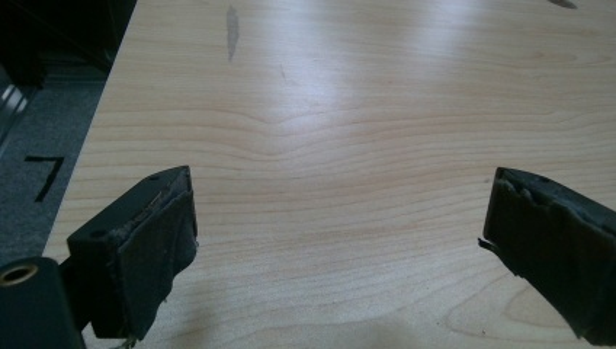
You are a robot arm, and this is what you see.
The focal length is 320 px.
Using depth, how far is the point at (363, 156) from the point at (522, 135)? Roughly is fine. The distance is about 12 cm.
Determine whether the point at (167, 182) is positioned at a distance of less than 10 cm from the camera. yes
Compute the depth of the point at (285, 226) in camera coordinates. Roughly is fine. The camera is 14 cm from the point at (285, 226).
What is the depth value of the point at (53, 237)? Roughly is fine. 11 cm from the camera.
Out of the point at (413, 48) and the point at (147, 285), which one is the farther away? The point at (413, 48) is farther.
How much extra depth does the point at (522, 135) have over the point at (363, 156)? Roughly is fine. The point at (522, 135) is farther by 4 cm.
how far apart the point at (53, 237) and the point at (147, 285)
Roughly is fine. Looks like 7 cm.
